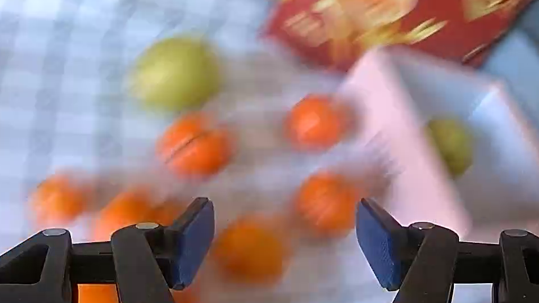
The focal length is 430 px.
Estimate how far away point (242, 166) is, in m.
0.301
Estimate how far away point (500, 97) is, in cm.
45.3
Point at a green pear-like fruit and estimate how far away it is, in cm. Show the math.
Pixel: (179, 74)
Endpoints: (128, 82), (220, 66)
Span in pixels = √((220 − 128)² + (82 − 66)²) = 93 px
Real span ≈ 6.7 cm
Distance = focal length × real span ÷ span in pixels = 430 × 6.7 ÷ 93 = 31.0 cm
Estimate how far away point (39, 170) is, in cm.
23.0
